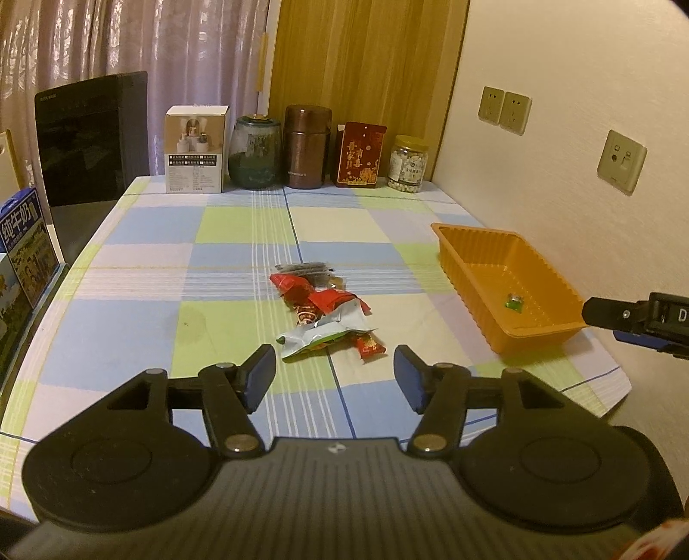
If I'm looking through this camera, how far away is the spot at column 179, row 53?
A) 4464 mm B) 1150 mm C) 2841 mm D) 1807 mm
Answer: B
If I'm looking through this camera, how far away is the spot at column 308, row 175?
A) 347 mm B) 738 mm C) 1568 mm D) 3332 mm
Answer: B
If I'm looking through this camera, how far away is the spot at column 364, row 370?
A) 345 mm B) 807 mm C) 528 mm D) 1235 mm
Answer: A
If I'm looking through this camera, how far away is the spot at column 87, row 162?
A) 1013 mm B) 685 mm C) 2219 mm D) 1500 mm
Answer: B
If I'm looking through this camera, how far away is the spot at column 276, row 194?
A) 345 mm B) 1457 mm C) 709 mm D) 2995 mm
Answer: C
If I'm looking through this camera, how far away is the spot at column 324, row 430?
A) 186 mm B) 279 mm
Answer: B
